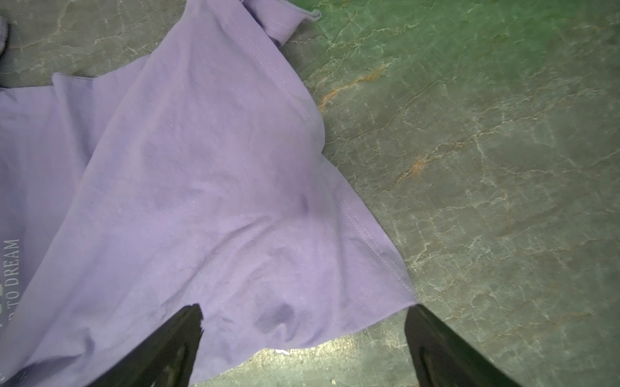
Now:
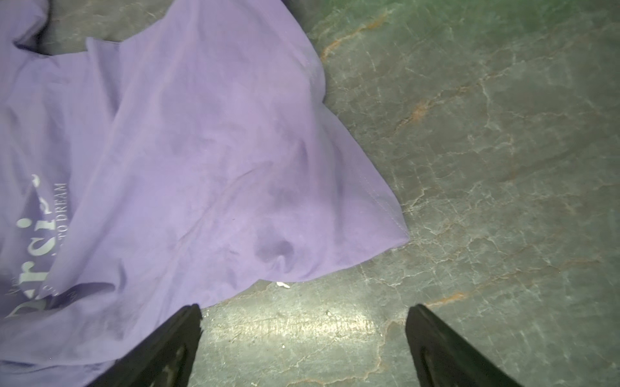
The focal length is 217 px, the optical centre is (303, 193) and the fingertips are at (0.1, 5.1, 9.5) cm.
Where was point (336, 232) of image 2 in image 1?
[341, 294]
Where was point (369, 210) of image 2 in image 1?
[374, 269]
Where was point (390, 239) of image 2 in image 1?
[398, 303]
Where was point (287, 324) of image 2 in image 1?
out of view
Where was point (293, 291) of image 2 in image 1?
[294, 359]
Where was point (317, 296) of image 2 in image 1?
[320, 363]
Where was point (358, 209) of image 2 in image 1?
[363, 268]
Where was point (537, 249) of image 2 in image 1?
[536, 304]
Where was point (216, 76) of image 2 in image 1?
[207, 123]
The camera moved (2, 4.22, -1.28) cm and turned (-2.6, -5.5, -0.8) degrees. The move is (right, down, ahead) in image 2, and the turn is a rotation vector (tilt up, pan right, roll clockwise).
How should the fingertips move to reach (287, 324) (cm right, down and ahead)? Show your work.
Same point in image 1: out of view, so can't triangulate
Estimated depth ≈ 22.4 cm
Right of the camera ≈ -1.6 cm
Down from the camera ≈ 12.7 cm
Offset = (right, down, depth) - fingertips = (-1.6, 12.7, 22.4) - (0.1, 5.1, 9.5) = (-1.7, 7.6, 12.9) cm
Between the fingers? no
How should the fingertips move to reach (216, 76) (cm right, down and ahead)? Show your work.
Same point in image 1: (207, 123)
Lens distortion: small, but non-square pixels can throw off triangulation
Estimated depth ≈ 24.6 cm
Right of the camera ≈ -9.8 cm
Down from the camera ≈ -12.3 cm
Offset = (right, down, depth) - fingertips = (-9.8, -12.3, 24.6) - (0.1, 5.1, 9.5) = (-9.9, -17.4, 15.1) cm
Between the fingers? no
